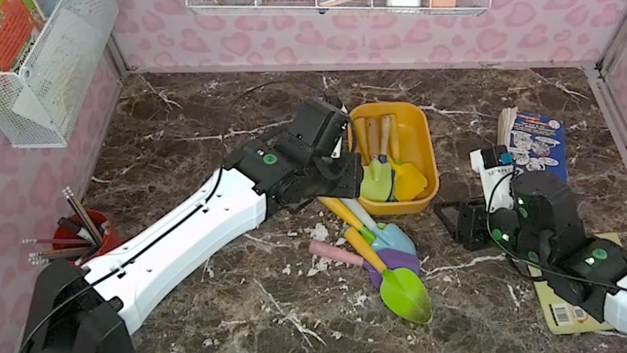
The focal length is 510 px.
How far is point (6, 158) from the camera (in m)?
0.852
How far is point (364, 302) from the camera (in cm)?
87.5
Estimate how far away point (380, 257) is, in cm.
90.3
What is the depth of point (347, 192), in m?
0.713
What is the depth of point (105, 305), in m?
0.422
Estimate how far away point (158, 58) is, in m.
1.259
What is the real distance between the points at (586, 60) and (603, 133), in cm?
24.4
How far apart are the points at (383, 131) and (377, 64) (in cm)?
26.0
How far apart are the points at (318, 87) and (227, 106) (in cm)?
21.8
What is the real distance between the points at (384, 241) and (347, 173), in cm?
27.1
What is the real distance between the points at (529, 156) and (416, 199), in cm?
26.5
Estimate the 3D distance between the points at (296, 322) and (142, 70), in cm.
74.8
